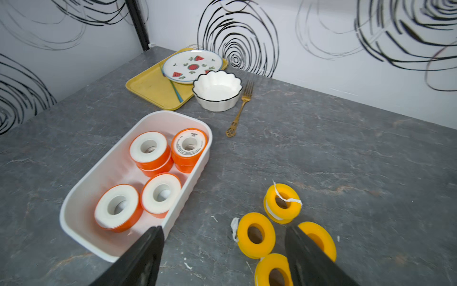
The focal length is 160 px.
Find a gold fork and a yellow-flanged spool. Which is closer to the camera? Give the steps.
Gold fork: at (230, 132), depth: about 39.7 cm
Yellow-flanged spool: at (254, 219), depth: about 25.8 cm
Comparison: 25.8 < 39.7
Closer: yellow-flanged spool
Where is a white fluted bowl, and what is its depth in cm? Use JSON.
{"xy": [216, 88], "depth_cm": 49.5}
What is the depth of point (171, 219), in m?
0.241
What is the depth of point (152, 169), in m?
0.305
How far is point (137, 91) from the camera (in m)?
0.505
